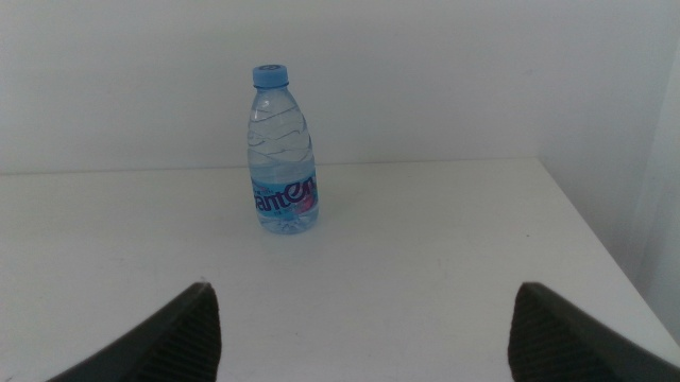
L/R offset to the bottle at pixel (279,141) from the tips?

6.5 cm to the left, more or less.

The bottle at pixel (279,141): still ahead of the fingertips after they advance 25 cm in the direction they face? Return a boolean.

true

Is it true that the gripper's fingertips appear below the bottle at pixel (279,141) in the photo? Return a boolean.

True.

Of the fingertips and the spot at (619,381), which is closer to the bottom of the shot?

The spot at (619,381) is nearer the bottom of the shot than the fingertips.

